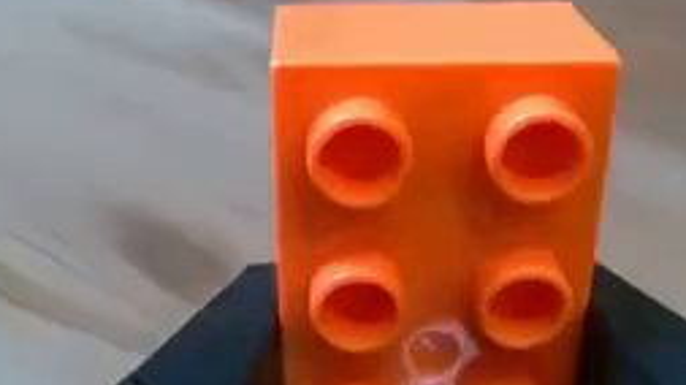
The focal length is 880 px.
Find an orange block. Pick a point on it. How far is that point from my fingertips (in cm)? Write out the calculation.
Where the fingertips would meet: at (414, 300), depth ≈ 10.9 cm
Orange block: at (440, 101), depth ≈ 7.9 cm
Forward = object depth - fingertip depth = 7.9 - 10.9 = -3.0 cm
Right of the fingertips ≈ 0.0 cm
Down from the fingertips ≈ -2.3 cm
Total distance = sqrt(forward^2 + right^2 + down^2) = sqrt((-3.0)^2 + 0.0^2 + (-2.3)^2) = 3.8 cm
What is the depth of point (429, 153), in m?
0.08
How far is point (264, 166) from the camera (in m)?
0.21
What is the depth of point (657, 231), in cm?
17.3
